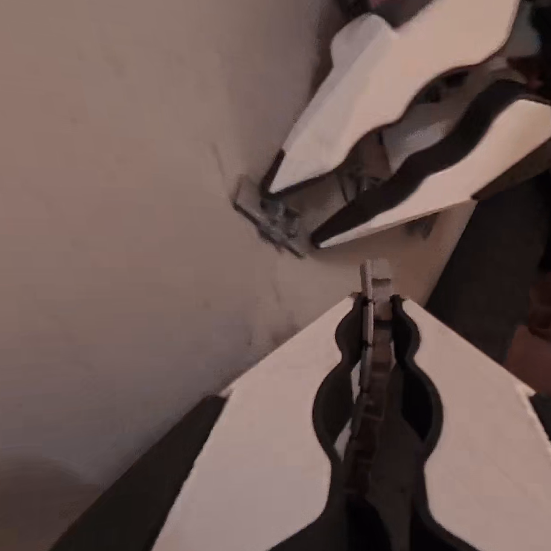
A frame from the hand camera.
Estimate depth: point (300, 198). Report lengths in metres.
0.203
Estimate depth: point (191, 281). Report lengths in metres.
0.165
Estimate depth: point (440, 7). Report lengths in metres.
0.147
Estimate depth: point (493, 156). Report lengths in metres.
0.179
